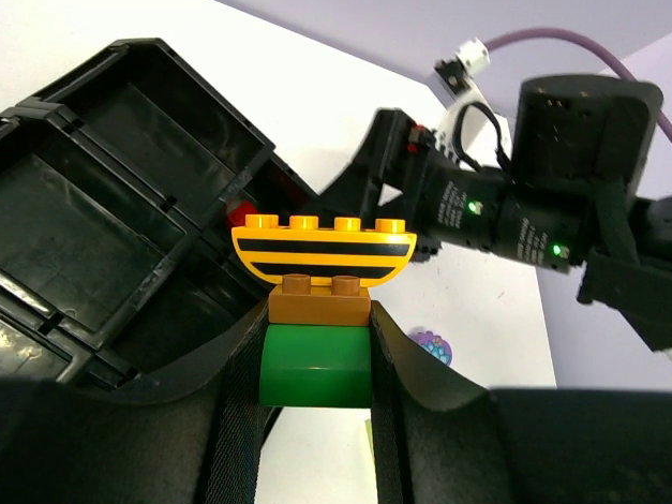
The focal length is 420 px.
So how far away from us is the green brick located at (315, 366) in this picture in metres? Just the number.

0.115

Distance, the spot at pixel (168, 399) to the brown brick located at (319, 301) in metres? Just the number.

0.065

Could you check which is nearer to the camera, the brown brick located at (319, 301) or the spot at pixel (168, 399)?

spot at pixel (168, 399)

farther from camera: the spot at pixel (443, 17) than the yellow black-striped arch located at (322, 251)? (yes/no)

yes

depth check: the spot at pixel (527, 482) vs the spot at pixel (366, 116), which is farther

spot at pixel (366, 116)

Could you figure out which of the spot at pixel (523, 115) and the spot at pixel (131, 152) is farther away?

spot at pixel (131, 152)

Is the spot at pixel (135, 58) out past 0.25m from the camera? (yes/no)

yes

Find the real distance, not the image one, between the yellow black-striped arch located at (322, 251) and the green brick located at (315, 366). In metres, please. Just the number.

0.041

